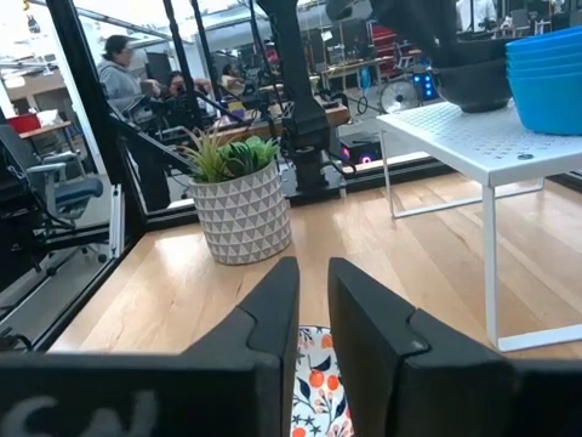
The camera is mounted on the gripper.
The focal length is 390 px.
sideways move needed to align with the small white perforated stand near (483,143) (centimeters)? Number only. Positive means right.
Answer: 16.9
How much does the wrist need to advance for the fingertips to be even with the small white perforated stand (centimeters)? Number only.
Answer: 24.4
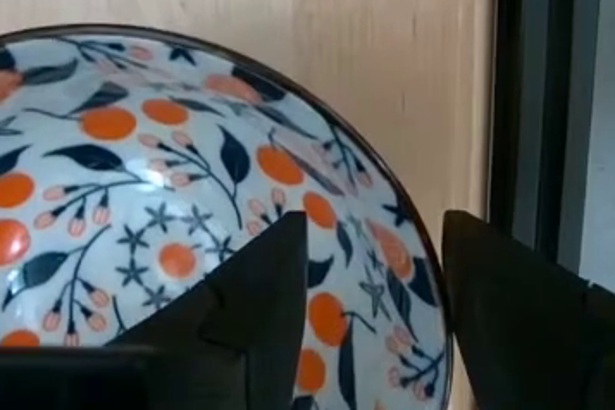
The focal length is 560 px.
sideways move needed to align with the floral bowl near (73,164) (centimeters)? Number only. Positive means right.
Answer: -7.2
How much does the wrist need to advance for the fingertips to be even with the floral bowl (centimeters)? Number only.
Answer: 4.0
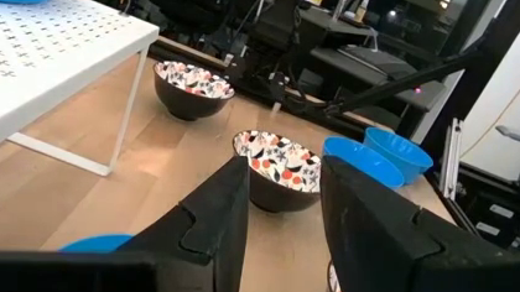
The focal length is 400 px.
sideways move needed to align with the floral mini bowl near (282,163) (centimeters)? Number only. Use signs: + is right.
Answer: 4.3
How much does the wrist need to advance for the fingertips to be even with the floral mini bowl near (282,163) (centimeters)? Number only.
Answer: 34.5
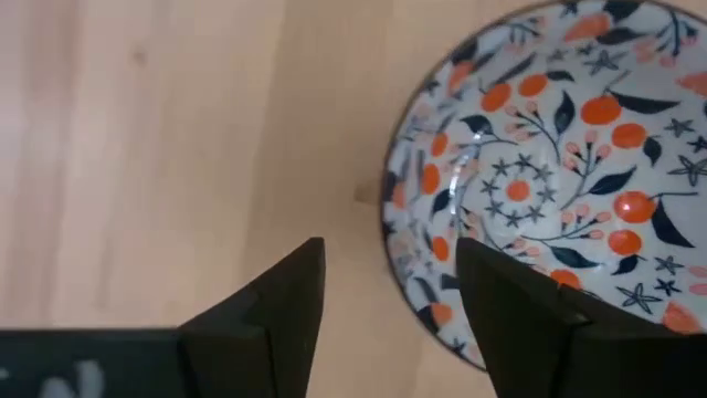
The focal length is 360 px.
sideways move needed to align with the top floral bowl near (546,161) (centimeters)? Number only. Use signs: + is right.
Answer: 7.5
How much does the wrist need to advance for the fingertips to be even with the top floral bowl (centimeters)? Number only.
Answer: 5.9
